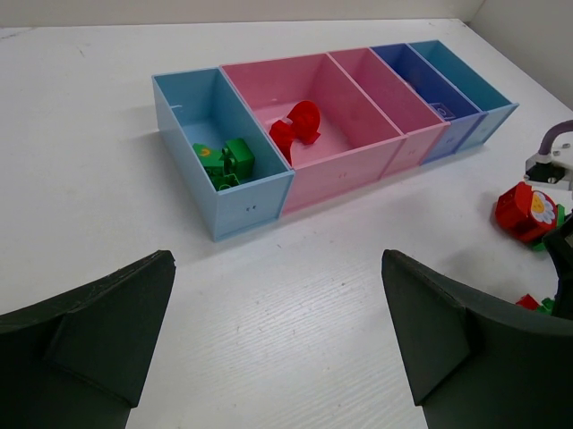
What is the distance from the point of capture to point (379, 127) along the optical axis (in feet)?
1.332

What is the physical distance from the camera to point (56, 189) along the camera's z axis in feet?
1.093

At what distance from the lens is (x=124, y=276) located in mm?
112

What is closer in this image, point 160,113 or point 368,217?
point 160,113

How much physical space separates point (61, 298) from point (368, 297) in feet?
0.944

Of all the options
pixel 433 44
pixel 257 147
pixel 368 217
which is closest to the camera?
pixel 257 147

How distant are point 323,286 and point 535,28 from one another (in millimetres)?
778

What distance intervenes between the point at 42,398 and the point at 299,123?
392mm

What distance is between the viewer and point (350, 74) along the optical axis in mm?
503

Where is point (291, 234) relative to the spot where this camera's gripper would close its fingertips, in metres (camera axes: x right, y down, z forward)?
(0.008, -0.001, 0.213)

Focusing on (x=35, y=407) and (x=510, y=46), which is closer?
(x=35, y=407)

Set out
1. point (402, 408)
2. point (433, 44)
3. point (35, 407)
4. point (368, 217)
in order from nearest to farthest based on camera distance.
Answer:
point (35, 407)
point (402, 408)
point (368, 217)
point (433, 44)

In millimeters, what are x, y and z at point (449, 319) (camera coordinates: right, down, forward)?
(40, 25, 87)

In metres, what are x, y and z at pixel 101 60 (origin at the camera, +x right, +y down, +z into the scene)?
(-0.247, -0.210, 0.456)

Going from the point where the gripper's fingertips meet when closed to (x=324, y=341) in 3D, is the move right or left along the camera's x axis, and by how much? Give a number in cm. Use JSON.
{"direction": "right", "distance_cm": 3.7}

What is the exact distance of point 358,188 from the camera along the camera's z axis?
0.422 meters

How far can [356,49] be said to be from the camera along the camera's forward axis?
47.0 centimetres

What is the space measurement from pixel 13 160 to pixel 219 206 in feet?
0.736

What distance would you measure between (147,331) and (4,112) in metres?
0.390

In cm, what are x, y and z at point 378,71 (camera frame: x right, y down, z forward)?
(12.2, -20.2, 47.5)

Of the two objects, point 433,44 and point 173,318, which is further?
point 433,44

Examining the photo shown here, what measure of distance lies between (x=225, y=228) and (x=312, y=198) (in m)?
0.103

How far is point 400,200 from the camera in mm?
426

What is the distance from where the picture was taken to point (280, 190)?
1.069 feet

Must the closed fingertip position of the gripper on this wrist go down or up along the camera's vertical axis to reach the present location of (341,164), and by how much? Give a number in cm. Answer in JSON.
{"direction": "up", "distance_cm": 7.2}

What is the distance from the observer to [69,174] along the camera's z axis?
34.6cm

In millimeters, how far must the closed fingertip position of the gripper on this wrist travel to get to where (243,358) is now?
167
